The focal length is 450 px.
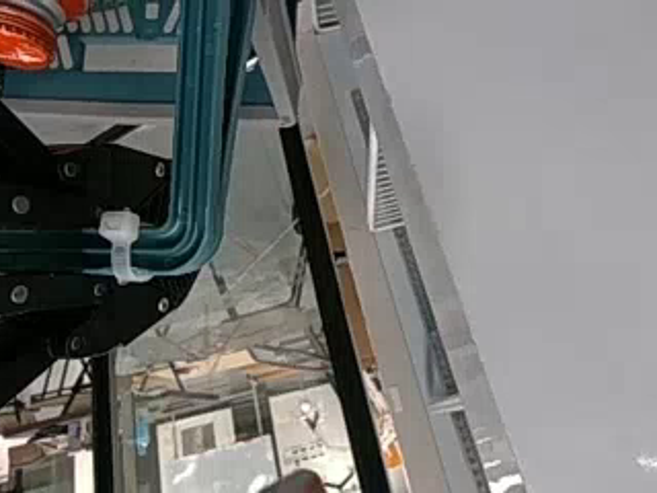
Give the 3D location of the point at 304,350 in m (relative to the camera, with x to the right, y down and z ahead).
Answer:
(-0.045, 0.203, 0.873)

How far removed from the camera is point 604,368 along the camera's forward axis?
0.524 ft

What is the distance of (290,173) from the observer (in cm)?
83.9

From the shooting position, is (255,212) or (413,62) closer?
(413,62)

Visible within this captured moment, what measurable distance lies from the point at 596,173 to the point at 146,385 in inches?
36.27

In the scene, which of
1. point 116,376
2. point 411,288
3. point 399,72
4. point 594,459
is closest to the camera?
point 594,459

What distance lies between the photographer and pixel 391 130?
20.8 centimetres

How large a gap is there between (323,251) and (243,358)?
0.30 metres

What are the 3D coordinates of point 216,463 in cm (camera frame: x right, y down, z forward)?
(-21.0, 40.9, 84.6)

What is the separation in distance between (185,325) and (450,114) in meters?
0.84

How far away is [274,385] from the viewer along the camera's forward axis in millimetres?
869

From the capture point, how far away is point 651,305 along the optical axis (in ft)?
0.54

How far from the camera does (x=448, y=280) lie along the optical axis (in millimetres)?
177

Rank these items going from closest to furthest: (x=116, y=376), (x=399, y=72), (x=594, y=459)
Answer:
(x=594, y=459)
(x=399, y=72)
(x=116, y=376)

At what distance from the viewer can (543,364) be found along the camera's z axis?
16.2 centimetres

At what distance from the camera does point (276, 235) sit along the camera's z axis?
3.033 ft

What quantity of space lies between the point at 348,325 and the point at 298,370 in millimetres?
204

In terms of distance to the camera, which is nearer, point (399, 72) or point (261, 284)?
point (399, 72)

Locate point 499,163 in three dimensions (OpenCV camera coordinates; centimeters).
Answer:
(7.5, -3.6, 18.9)

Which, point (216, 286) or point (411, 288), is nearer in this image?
point (411, 288)

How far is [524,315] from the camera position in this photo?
0.550 feet

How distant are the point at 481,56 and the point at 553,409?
15.8cm

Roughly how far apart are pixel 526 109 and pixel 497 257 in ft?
0.24
